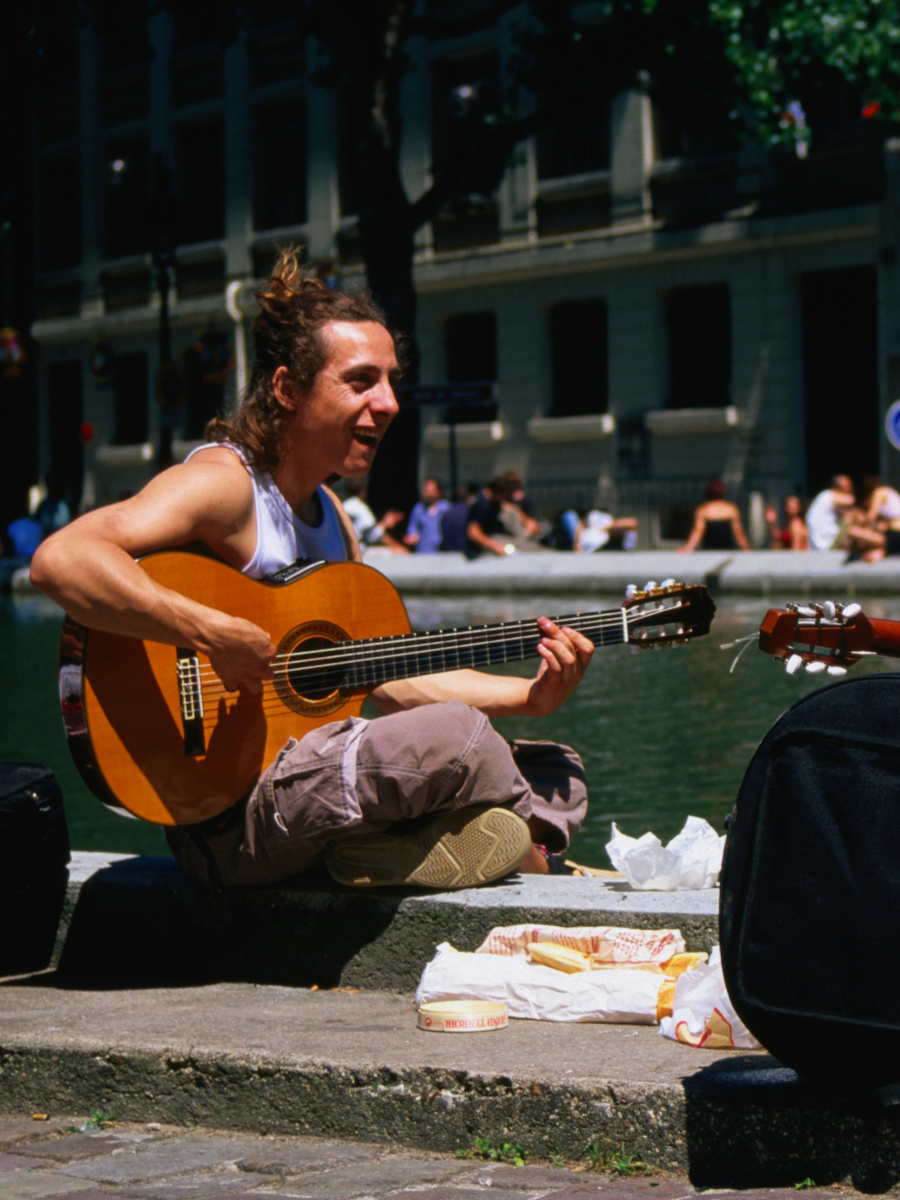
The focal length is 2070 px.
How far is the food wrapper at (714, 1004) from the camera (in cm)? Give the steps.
Edge pixels: (716, 945), (716, 1047)
Real size ≈ 18.5 cm
Size in the image = 1047 - 945 = 102 px
Distance from the camera = focal length * real size / size in the image = 2070 * 18.5 / 102 = 375.4 cm
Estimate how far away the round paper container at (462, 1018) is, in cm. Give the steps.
Edge pixels: (417, 1016), (508, 1016)
Real size ≈ 17.4 cm
Size in the image = 508 - 417 = 91 px
Distance from the camera = focal length * real size / size in the image = 2070 * 17.4 / 91 = 395.8 cm
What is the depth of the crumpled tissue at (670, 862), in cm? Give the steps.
Edge pixels: (606, 846), (725, 842)
Real size ≈ 27.3 cm
Size in the image = sqrt((725 - 606)^2 + (846 - 842)^2) = 119 px
Distance from the camera = focal length * real size / size in the image = 2070 * 27.3 / 119 = 474.9 cm
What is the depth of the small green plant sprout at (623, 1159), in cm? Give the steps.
Edge pixels: (587, 1152), (659, 1170)
Real size ≈ 12.0 cm
Size in the image = sqrt((659 - 587)^2 + (1170 - 1152)^2) = 74 px
Distance from the camera = focal length * real size / size in the image = 2070 * 12.0 / 74 = 335.7 cm
